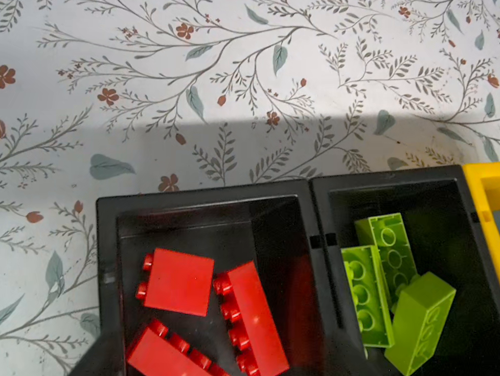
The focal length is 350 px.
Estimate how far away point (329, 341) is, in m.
0.089
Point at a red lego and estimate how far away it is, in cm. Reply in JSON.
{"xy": [262, 360], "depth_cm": 20.9}
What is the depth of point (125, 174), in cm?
25.4
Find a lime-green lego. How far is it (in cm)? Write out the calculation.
Location: (429, 293)
Opposite edges: (402, 373), (434, 274)
Apparent span = √((434 - 402)² + (373 - 274)²) = 104 px
True span ≈ 7.0 cm
Depth = focal length × true span / apparent span = 350 × 7.0 / 104 = 23.6 cm
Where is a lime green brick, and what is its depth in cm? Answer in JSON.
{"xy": [381, 232], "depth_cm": 26.9}
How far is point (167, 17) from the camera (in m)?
0.305
